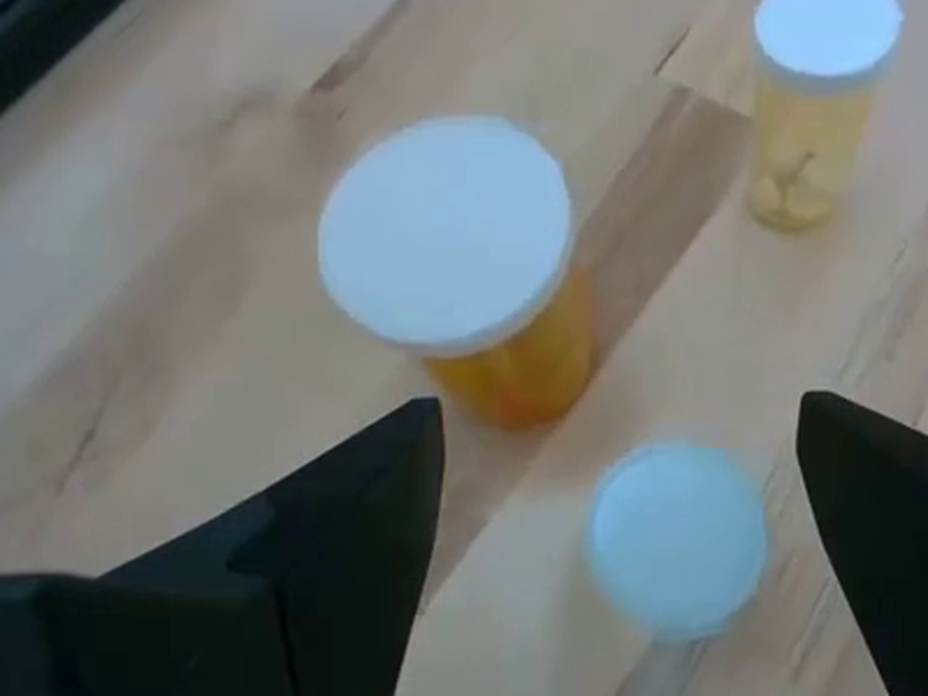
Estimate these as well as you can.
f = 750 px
**Question:** Suppose a gust pushed the pale round cap at column 676, row 537 leftward in the camera's view. Would that bring it nearer to the larger amber bottle at column 448, row 254 side to side?
A. no
B. yes
**Answer:** B

**Question:** If this photo were printed on clear film and viewed from the back, would the small pale bottle at column 827, row 61 be on the right or left of the pale round cap at column 676, row 537?
A. left
B. right
**Answer:** A

**Question:** To move the larger amber bottle at column 448, row 254 onto the spot of the small pale bottle at column 827, row 61 by the shortest path, which way does it go in the image, right or left?
A. right
B. left
**Answer:** A

